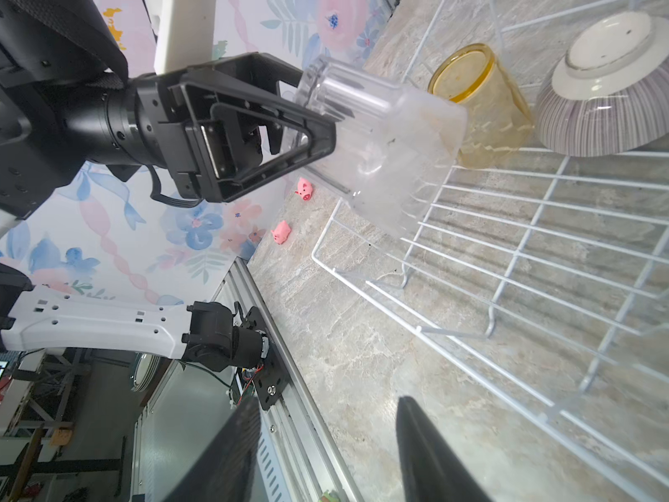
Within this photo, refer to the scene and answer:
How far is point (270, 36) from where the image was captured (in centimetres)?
60.6

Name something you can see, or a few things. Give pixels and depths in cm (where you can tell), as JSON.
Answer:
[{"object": "pink pig toy", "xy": [281, 231], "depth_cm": 60.3}, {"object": "clear tumbler", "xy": [385, 143]}]

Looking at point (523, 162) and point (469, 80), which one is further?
point (523, 162)

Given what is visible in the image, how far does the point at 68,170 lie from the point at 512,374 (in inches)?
14.99

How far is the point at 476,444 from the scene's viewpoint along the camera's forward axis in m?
0.254

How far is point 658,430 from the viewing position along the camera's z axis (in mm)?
191

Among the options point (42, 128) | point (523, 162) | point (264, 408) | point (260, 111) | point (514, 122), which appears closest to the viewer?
point (260, 111)

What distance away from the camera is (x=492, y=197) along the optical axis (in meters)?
0.326

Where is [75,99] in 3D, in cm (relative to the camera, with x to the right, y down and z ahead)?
(-17.5, -9.7, 18.6)

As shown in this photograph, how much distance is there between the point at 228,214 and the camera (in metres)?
0.702

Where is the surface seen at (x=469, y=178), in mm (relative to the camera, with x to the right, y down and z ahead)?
(167, -85, 355)

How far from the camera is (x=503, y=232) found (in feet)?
0.998

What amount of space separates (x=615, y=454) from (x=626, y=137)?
218mm

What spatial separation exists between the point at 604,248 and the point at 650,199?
47 millimetres

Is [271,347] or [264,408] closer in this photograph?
[264,408]

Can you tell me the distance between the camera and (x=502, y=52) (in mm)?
390

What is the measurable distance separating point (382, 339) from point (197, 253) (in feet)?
1.779

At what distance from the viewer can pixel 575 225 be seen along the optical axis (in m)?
0.263
